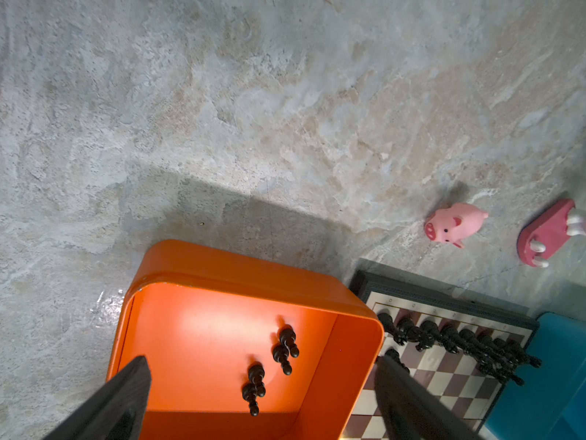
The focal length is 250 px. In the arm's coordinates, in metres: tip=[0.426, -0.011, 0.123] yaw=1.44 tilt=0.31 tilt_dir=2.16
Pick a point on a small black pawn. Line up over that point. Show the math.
Small black pawn: pixel (279, 352)
Going straight down, the gripper lands at: (237, 292)
Gap right in the image ≈ 0.045 m
Gap up in the image ≈ -0.089 m
Image right, in the arm's axes = (cos(yaw), sin(yaw)) = (cos(1.44), sin(1.44)) = (0.130, 0.991)
Image up, in the arm's axes = (-sin(yaw), cos(yaw)) = (-0.991, 0.130)
Move = gap right * image right + gap up * image up = 0.045 * (0.130, 0.991) + (-0.089) * (-0.991, 0.130) = (0.094, 0.033) m
New position = tip + move = (0.426, -0.011) + (0.094, 0.033) = (0.520, 0.022) m
Distance to move = sqrt(0.094^2 + 0.033^2) = 0.100 m
Lined up already (within 0.02 m)? 0.100 >= 0.02, so no
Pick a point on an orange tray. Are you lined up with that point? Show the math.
Orange tray: pixel (209, 306)
Going straight down, the gripper lands at: (237, 292)
Gap right in the image ≈ -0.016 m
Gap up in the image ≈ -0.038 m
Image right, in the arm's axes = (cos(yaw), sin(yaw)) = (cos(1.44), sin(1.44)) = (0.130, 0.991)
Image up, in the arm's axes = (-sin(yaw), cos(yaw)) = (-0.991, 0.130)
Move = gap right * image right + gap up * image up = -0.016 * (0.130, 0.991) + (-0.038) * (-0.991, 0.130) = (0.036, -0.021) m
New position = tip + move = (0.426, -0.011) + (0.036, -0.021) = (0.462, -0.032) m
Distance to move = sqrt(0.036^2 + (-0.021)^2) = 0.042 m
Lined up (within 0.02 m)? 0.042 >= 0.02, so no
